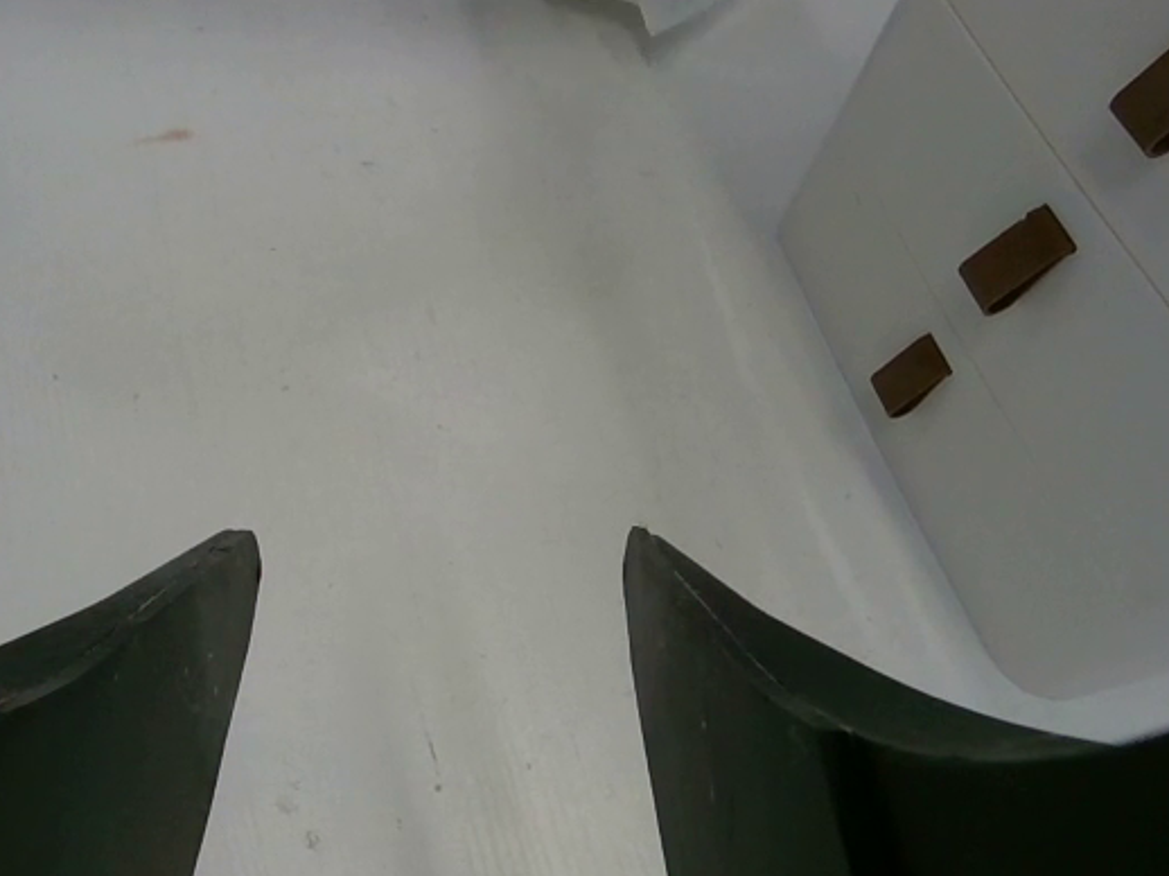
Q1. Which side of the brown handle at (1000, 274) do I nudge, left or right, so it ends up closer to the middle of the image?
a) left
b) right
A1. b) right

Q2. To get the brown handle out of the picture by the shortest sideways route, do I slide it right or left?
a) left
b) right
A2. b) right

